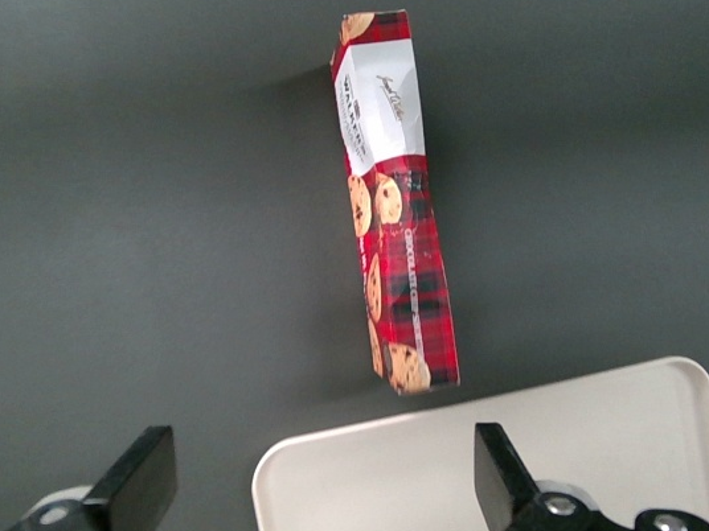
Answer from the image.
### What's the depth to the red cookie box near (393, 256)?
31.8 cm

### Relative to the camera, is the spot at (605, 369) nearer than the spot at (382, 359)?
Nope

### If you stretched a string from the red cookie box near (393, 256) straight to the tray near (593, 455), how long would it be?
26.4 cm

